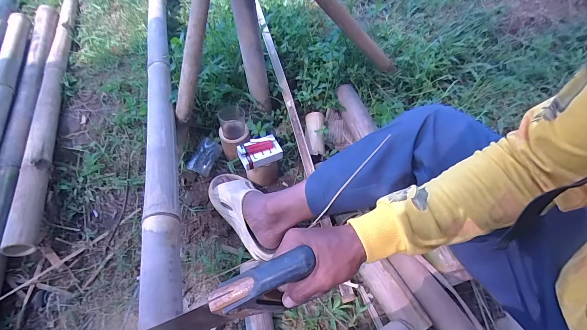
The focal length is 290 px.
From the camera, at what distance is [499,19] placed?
1.033m

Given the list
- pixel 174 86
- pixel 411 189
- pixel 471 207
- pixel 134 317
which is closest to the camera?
pixel 471 207

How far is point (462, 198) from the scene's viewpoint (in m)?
0.320

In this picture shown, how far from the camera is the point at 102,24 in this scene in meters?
1.099

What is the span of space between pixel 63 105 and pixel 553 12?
5.633 ft

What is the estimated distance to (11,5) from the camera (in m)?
1.290

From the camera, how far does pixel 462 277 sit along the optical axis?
0.567 m

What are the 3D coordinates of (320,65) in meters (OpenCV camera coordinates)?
(0.085, -0.309, 0.893)

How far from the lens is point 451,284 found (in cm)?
56.9

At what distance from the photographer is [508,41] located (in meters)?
1.013

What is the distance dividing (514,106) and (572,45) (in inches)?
15.42

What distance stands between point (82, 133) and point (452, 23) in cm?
125.2

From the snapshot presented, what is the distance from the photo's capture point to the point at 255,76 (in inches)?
30.51

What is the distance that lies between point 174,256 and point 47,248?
17.32 inches

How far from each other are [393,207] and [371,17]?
39.36 inches

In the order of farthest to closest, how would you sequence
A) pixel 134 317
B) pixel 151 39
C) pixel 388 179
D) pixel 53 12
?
pixel 53 12, pixel 151 39, pixel 134 317, pixel 388 179

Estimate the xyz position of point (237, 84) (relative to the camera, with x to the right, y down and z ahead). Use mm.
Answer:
(-166, -236, 846)

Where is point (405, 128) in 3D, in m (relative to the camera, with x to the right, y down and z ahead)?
(0.192, -0.064, 0.496)

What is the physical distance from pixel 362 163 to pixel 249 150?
281 millimetres

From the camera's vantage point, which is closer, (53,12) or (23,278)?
(23,278)

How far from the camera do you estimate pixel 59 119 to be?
83.7cm

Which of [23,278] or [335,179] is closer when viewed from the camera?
[335,179]

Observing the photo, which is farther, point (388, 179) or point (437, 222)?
point (388, 179)
